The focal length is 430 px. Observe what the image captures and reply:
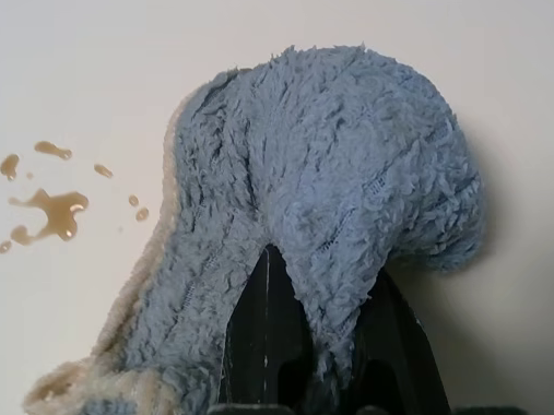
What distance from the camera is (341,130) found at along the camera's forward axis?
0.298 feet

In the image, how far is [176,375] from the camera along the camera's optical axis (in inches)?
4.27

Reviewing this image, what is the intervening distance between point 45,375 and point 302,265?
0.117 meters

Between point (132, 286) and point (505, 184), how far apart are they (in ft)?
0.398

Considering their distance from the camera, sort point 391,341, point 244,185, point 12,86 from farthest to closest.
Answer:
point 12,86, point 244,185, point 391,341

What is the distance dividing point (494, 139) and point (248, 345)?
0.103 metres

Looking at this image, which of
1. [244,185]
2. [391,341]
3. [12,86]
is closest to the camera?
[391,341]

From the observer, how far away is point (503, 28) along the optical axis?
142 millimetres

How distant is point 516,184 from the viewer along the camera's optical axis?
0.128 m

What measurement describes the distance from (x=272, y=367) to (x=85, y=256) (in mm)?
116

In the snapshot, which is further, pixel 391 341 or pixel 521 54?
pixel 521 54

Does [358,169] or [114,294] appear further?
[114,294]

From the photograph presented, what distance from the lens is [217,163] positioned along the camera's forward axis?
122mm

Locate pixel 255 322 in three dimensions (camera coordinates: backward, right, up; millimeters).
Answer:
(-83, -4, -22)

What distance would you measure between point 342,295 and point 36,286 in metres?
0.136

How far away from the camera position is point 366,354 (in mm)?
76

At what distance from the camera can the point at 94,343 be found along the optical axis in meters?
0.147

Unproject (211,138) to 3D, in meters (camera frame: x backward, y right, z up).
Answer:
(-0.122, -0.018, 0.019)

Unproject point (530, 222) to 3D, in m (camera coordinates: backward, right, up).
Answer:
(-0.124, 0.074, -0.004)

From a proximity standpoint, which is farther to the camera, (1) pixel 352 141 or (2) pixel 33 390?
(2) pixel 33 390

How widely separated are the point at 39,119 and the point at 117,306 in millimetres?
112

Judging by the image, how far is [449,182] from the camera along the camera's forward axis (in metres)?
0.091

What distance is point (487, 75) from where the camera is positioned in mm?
140
